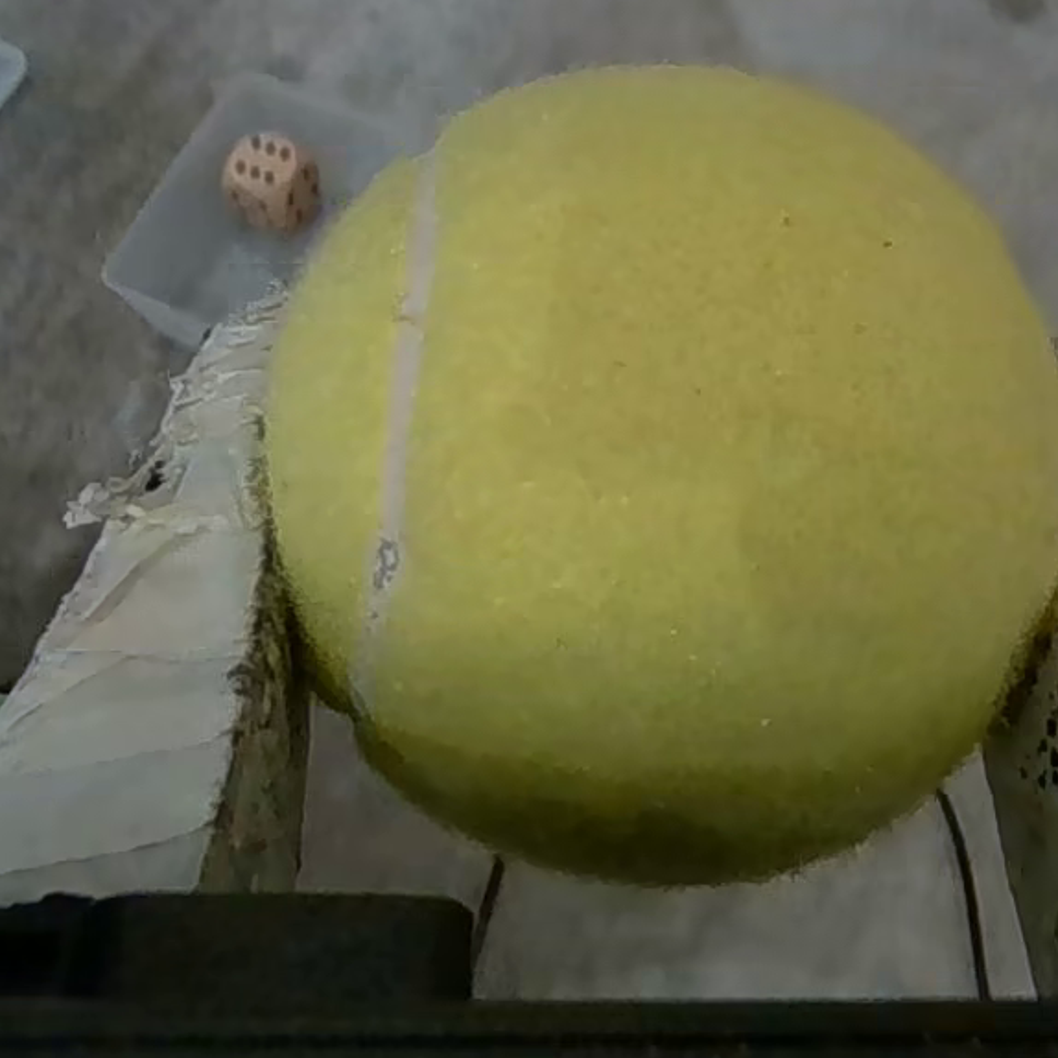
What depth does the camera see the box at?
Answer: 81.6 cm.
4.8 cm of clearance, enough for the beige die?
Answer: No.
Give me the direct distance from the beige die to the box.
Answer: 9.8 cm.
